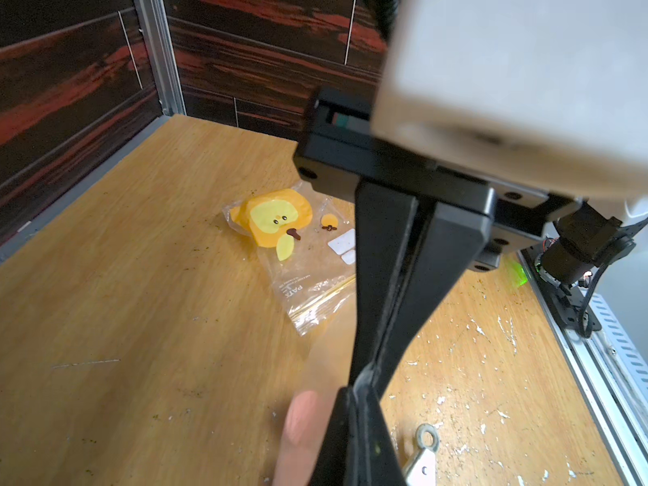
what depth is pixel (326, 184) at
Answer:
110 mm
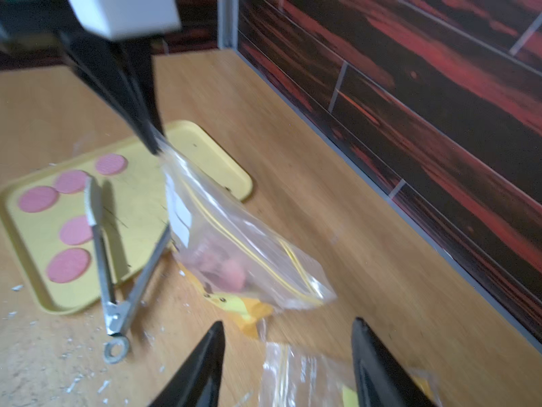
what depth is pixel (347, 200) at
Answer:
444 mm
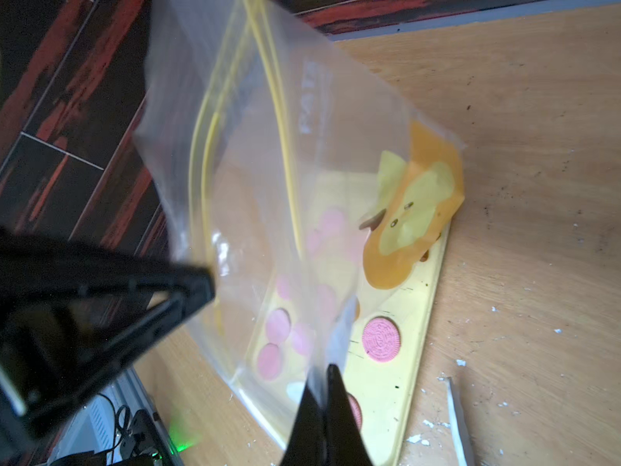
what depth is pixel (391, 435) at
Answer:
252 mm
